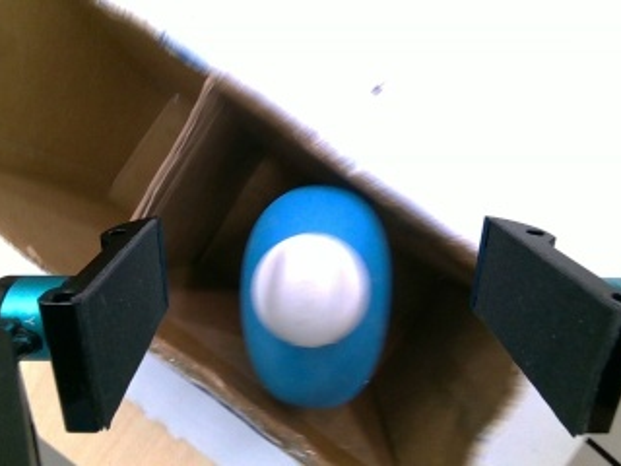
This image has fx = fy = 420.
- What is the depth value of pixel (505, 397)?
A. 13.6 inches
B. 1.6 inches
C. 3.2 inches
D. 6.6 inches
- D.
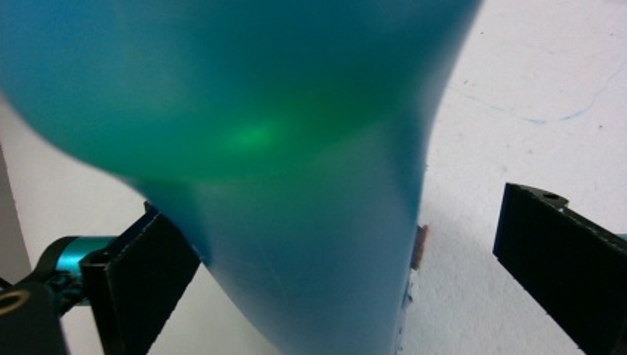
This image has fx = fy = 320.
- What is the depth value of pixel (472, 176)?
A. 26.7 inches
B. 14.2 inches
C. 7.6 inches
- C.
